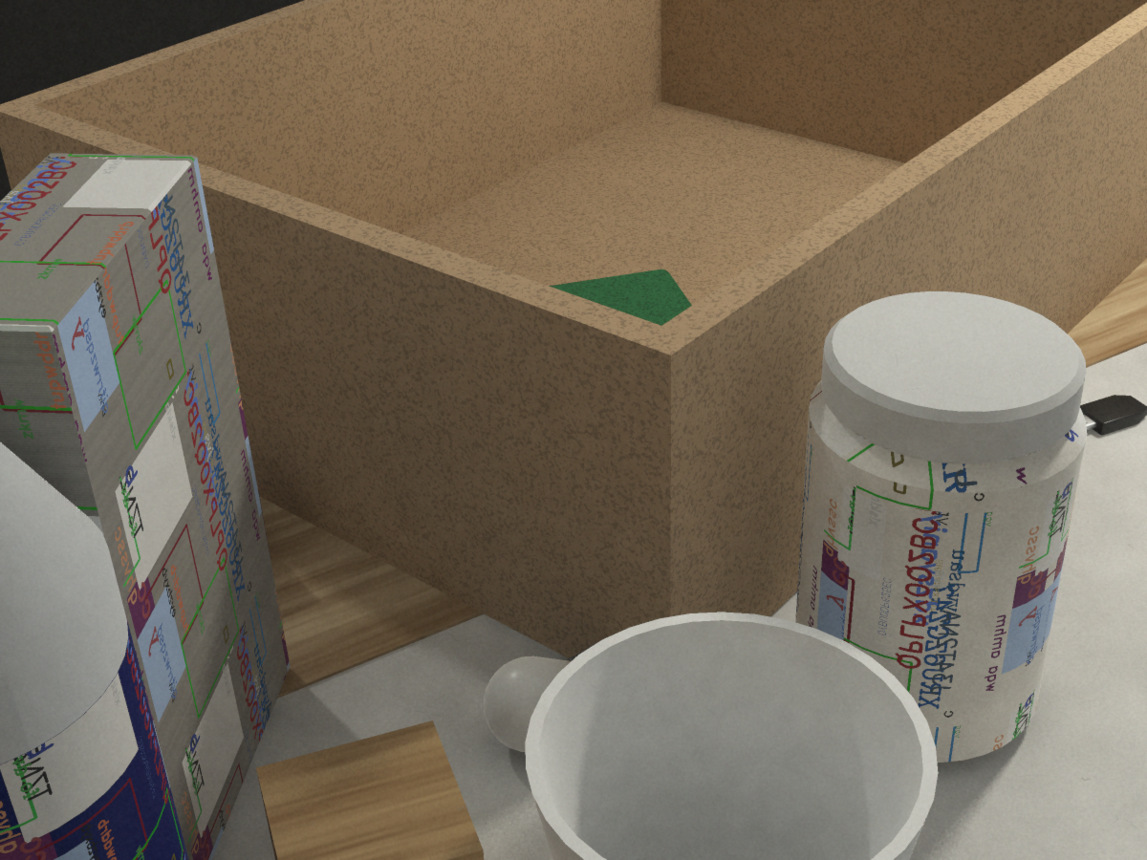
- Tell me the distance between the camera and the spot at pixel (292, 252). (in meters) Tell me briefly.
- Estimated at 0.452 m.
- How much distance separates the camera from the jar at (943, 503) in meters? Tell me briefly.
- It's roughly 0.360 m from the lens.
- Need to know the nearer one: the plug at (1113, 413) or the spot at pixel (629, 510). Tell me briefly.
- It's the spot at pixel (629, 510).
